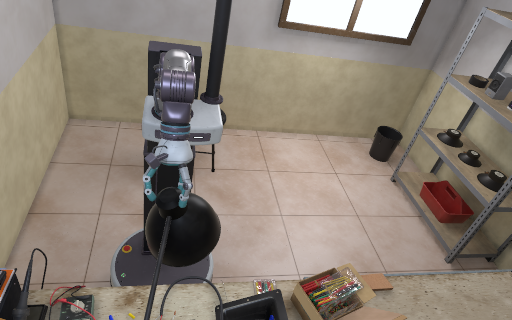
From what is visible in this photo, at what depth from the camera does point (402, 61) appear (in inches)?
128.51

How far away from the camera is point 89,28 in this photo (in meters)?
2.657

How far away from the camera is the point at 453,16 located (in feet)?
10.081

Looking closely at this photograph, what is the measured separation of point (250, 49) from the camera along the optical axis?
2.959 meters

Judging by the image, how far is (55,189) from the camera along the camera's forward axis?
2.427m

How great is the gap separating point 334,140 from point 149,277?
2.371 metres

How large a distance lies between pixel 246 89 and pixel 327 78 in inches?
28.94

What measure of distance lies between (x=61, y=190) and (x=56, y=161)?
32.1 centimetres

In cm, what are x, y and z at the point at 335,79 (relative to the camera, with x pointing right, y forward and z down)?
(71.6, 326.6, -72.5)

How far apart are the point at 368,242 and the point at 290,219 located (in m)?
0.575

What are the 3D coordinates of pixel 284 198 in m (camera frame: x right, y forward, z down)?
(0.219, 2.784, 0.296)

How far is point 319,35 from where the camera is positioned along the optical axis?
2.982 meters

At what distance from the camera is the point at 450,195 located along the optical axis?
110.08 inches

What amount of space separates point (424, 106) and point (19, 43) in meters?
3.248

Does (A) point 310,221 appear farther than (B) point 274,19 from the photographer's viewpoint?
No

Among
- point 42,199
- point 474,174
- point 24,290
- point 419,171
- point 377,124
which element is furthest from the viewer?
point 377,124

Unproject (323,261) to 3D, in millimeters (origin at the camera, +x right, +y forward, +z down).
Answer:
(441, 2370, 664)

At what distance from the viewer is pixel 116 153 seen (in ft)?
9.292

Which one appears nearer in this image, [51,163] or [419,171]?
[51,163]

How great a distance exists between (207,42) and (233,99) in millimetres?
560

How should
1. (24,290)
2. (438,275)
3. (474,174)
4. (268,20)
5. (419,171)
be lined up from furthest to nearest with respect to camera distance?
1. (419,171)
2. (268,20)
3. (474,174)
4. (438,275)
5. (24,290)

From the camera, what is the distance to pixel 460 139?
2874mm

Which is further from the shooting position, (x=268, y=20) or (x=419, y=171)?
(x=419, y=171)
